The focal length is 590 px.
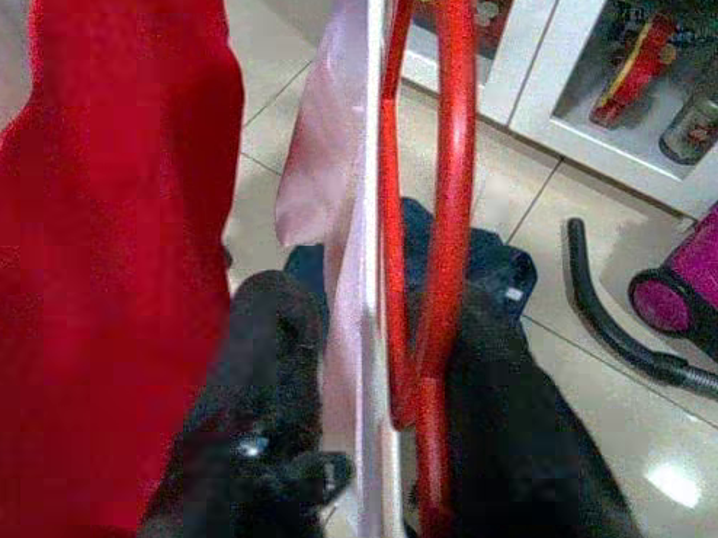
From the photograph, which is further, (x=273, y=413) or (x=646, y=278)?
(x=646, y=278)

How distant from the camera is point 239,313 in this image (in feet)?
0.269

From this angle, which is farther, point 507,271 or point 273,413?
point 507,271

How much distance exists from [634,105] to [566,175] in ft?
0.536

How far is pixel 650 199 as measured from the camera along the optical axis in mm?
1084

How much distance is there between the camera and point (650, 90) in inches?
42.21

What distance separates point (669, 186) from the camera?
40.17 inches

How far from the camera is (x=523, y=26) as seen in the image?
0.947m

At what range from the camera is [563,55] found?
0.952 metres

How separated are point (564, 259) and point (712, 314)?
0.234m

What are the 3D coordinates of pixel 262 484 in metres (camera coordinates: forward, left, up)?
(0.061, 0.010, -0.023)

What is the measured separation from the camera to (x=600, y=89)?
41.83 inches

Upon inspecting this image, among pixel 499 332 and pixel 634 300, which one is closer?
pixel 499 332

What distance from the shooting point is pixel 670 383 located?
918mm

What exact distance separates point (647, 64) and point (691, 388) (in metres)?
0.515

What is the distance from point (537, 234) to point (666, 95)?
343 mm

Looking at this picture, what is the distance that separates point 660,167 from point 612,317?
0.908ft

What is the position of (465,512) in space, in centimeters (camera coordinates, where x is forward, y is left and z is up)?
(6.5, -1.1, -2.6)

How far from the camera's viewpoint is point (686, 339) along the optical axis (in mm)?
961

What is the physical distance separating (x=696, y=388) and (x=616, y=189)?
1.216 feet

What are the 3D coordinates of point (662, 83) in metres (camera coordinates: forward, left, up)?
(1.074, -0.538, 0.331)
